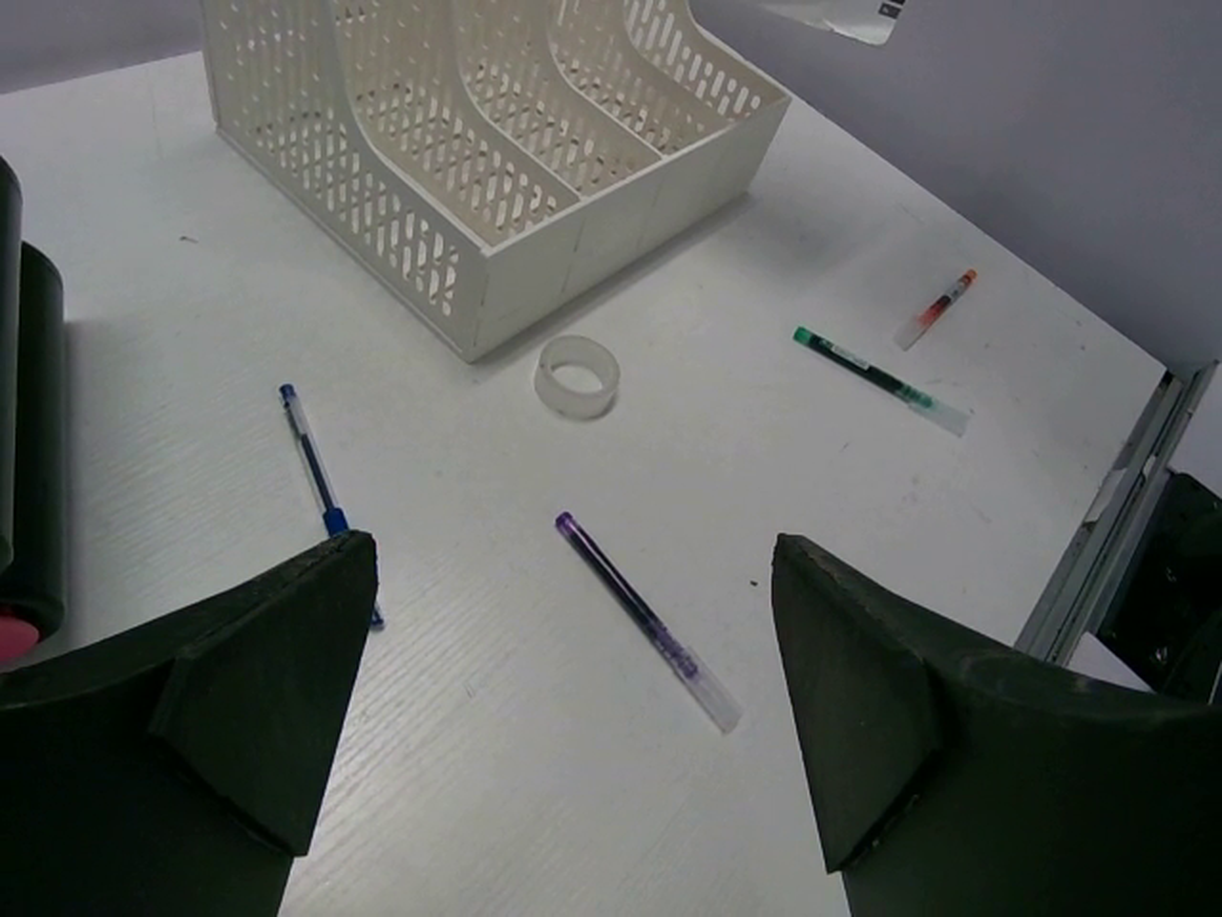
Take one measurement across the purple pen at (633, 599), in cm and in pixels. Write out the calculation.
Actual size ≈ 14.2 cm
Edges: (564, 514), (733, 723)
Size in the image = sqrt((733 - 564)^2 + (723 - 514)^2) = 269 px
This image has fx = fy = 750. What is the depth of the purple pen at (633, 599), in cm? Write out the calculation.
Depth = focal length * actual size / size in the image = 750 * 14.2 / 269 = 39.6 cm
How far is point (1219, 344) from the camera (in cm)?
67.9
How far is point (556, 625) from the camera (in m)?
0.389
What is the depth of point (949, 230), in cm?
69.9
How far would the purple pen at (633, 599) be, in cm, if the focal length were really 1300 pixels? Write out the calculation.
Depth = focal length * actual size / size in the image = 1300 * 14.2 / 269 = 68.6 cm
